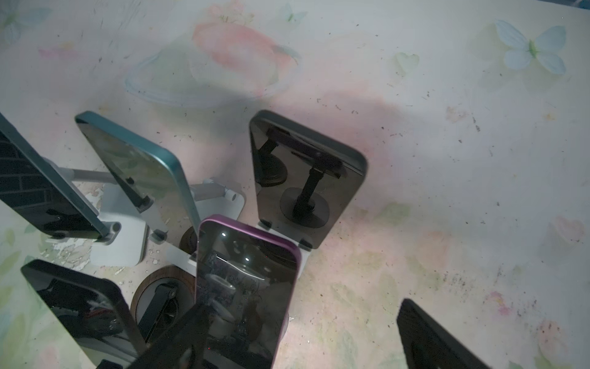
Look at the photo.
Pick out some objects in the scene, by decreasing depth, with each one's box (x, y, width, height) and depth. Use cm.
white phone stand: [166, 224, 145, 55], 26.1 cm
black smartphone: [21, 260, 125, 107], 14.8 cm
purple smartphone: [196, 215, 105, 154], 13.7 cm
teal smartphone: [75, 111, 126, 135], 13.4 cm

